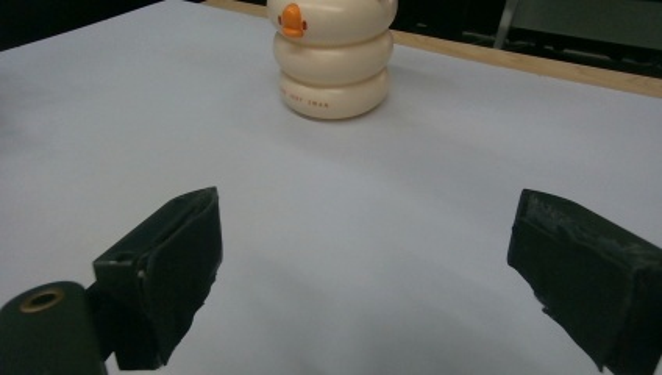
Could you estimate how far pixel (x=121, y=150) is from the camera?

27.7 cm

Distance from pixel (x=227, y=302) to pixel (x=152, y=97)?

25.3 cm

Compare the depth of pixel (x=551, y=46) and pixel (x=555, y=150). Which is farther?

Pixel (x=551, y=46)

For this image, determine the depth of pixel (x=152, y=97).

33.9 cm

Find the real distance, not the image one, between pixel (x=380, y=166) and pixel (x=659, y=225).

17.3 cm

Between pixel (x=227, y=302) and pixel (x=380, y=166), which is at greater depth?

Pixel (x=380, y=166)

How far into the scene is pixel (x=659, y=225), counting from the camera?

20.3 cm

